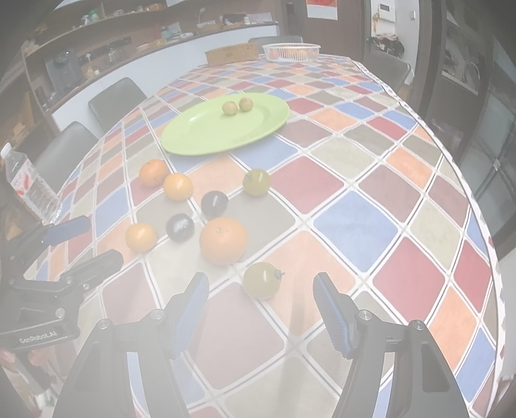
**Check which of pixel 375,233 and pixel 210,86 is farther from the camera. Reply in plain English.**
Pixel 210,86 is the more distant one.

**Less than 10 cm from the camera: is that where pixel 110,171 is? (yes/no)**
no

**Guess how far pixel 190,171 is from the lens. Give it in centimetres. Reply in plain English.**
It's 24.6 cm away.

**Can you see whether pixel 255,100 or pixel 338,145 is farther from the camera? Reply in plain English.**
I'd go with pixel 255,100.

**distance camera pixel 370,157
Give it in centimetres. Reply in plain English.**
It's 22.6 cm away.

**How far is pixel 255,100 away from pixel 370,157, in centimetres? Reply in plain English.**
Around 23.5 cm, point to point.

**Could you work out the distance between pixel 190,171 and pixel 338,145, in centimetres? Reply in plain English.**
Roughly 20.4 cm in a straight line.

